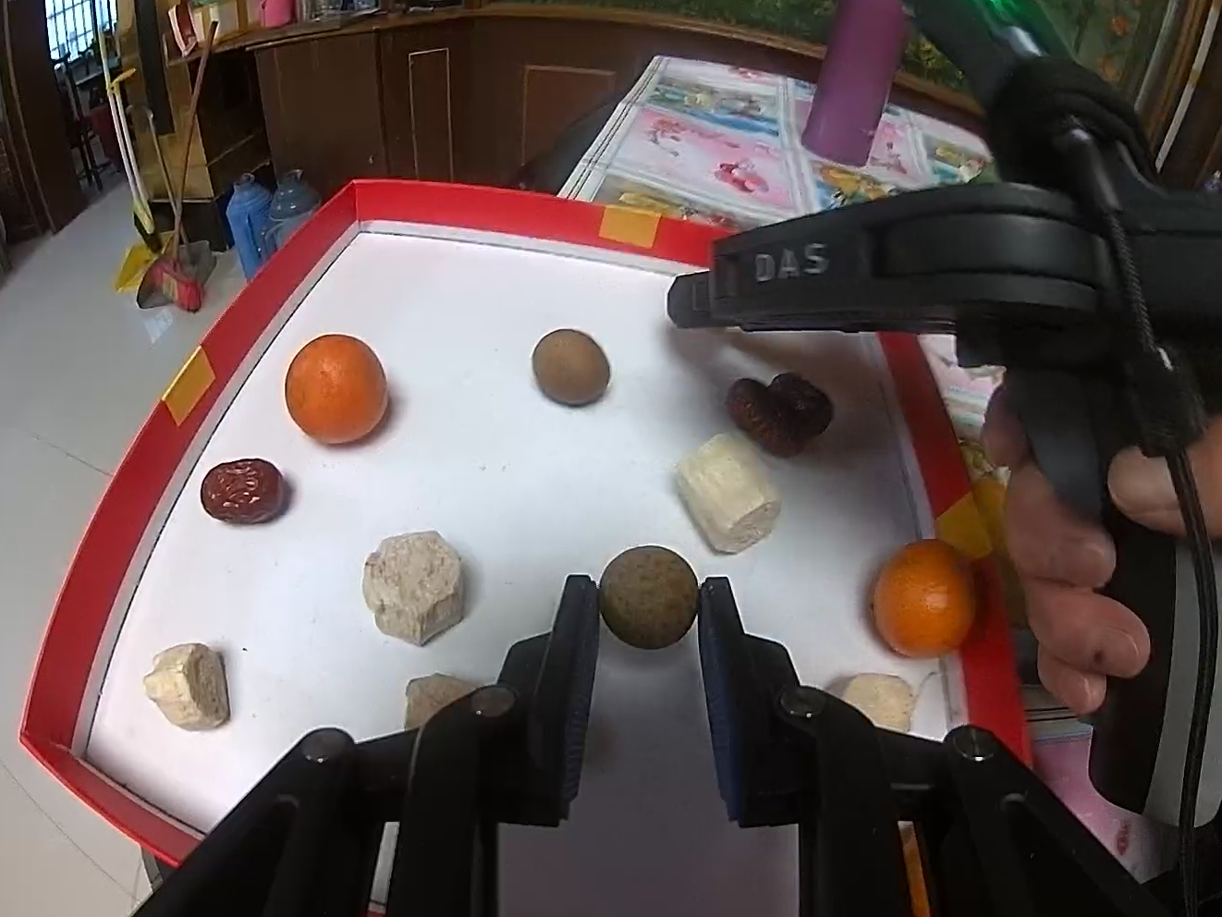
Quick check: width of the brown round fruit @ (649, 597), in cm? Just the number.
2.1
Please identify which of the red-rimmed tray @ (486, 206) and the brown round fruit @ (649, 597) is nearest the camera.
brown round fruit
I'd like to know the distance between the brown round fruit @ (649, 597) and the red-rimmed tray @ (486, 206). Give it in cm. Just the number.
19.5
